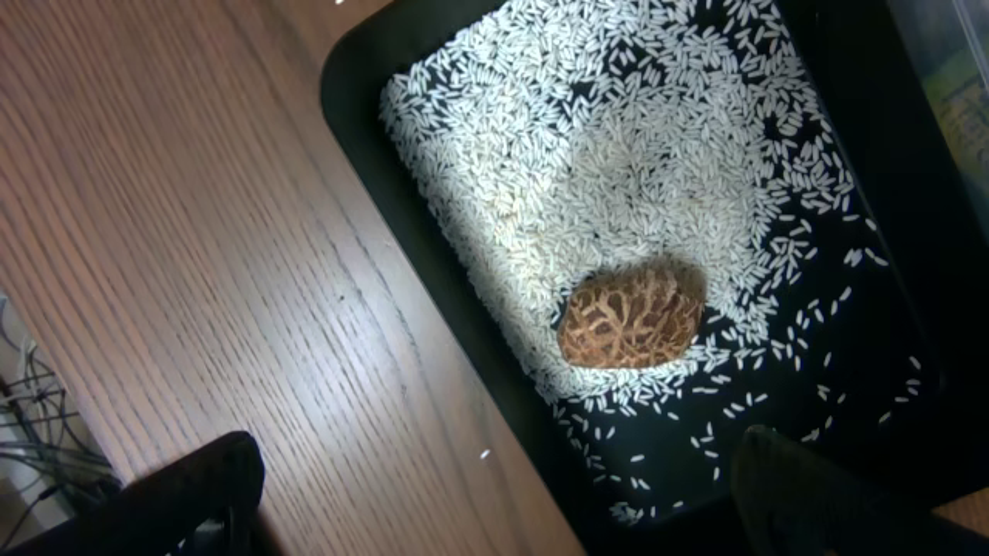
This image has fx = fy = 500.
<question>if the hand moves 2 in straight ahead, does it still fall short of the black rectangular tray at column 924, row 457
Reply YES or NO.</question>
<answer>YES</answer>
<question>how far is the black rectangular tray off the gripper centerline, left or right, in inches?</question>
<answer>7.6 in to the right</answer>
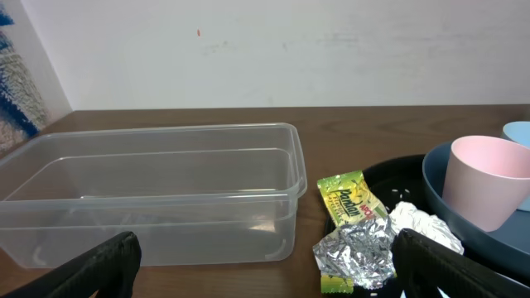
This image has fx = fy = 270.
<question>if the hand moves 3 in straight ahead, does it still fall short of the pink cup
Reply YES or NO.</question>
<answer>YES</answer>
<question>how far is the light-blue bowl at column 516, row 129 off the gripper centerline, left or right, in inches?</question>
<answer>11.2 in to the right</answer>
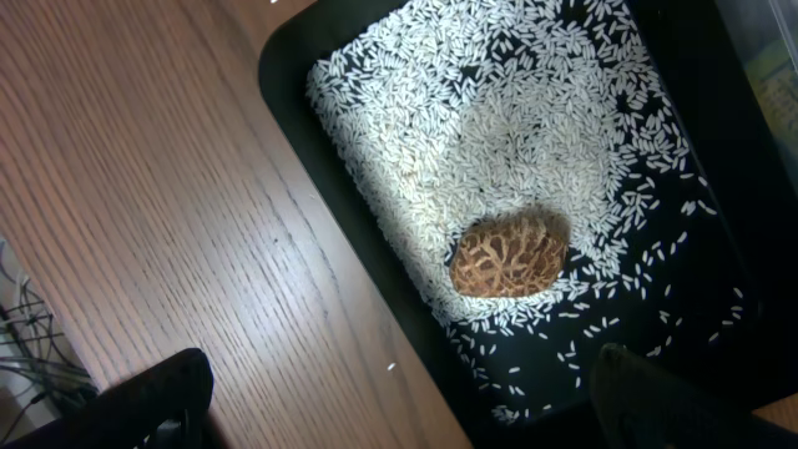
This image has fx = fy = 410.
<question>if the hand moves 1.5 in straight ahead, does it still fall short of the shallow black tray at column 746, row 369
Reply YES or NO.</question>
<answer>YES</answer>
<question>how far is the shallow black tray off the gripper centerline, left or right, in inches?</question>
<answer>7.6 in to the right</answer>
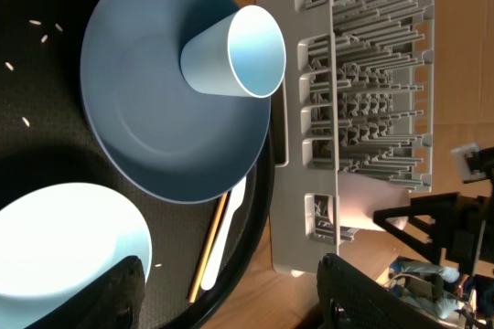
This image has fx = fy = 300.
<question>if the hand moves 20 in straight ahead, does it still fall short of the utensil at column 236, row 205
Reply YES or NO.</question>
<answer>NO</answer>
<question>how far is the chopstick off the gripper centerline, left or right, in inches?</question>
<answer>0.8 in to the left</answer>
